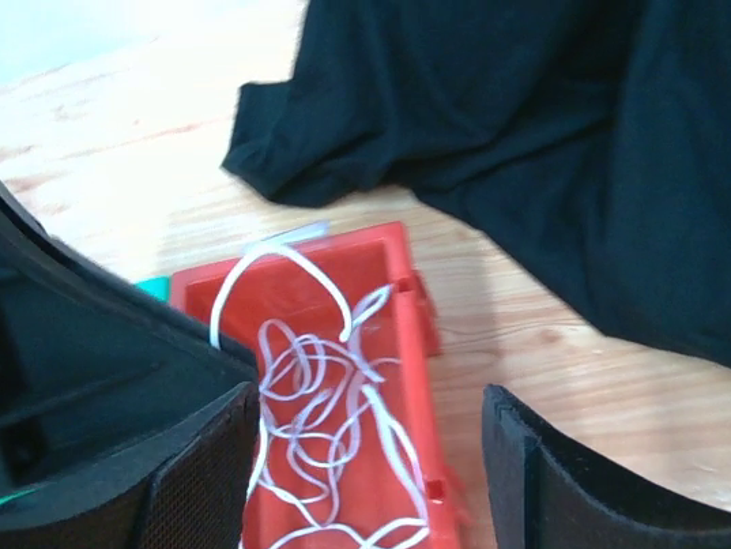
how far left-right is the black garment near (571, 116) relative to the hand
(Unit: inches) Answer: 4.1 in to the right or so.
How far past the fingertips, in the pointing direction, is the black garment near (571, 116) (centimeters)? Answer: Approximately 22.3 cm.
